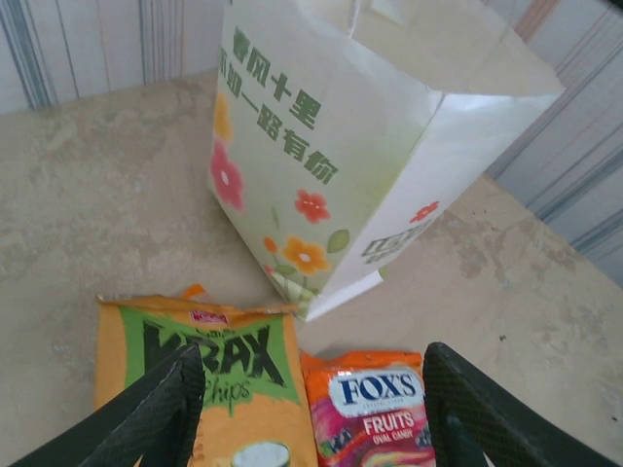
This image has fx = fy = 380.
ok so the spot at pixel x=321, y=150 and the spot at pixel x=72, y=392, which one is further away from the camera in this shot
spot at pixel x=72, y=392
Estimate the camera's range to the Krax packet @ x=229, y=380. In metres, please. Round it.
0.26
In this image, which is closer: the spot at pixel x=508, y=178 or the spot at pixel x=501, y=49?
spot at pixel x=501, y=49
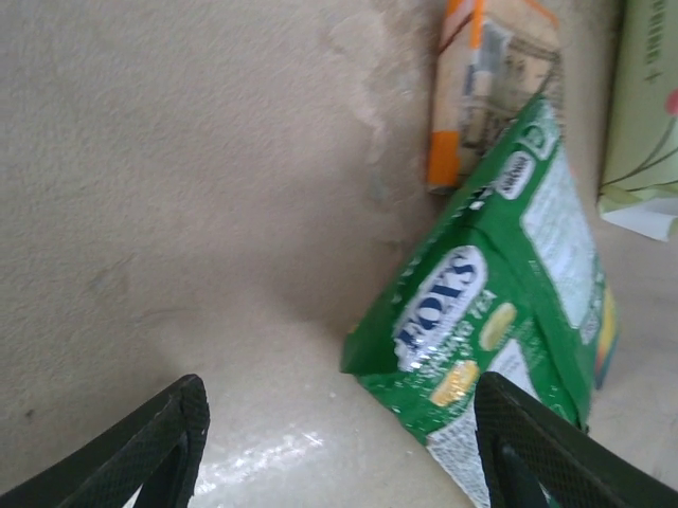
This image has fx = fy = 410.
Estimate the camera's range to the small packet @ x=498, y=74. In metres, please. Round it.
0.15
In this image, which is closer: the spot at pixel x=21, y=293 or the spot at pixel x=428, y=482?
spot at pixel x=21, y=293
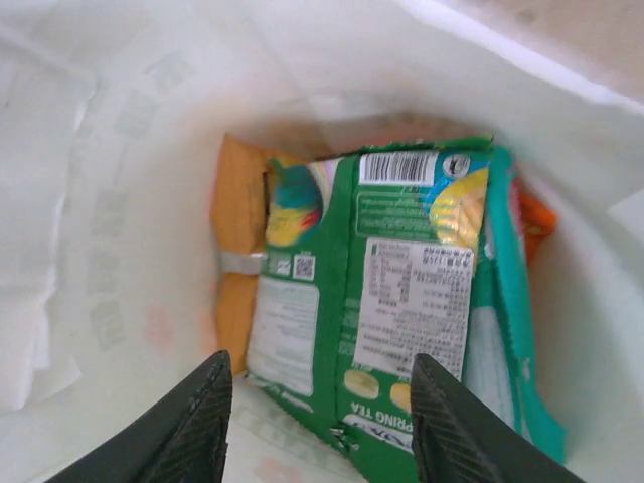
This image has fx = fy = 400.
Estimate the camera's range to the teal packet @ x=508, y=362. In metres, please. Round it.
0.16
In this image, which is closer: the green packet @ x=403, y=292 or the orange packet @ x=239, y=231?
green packet
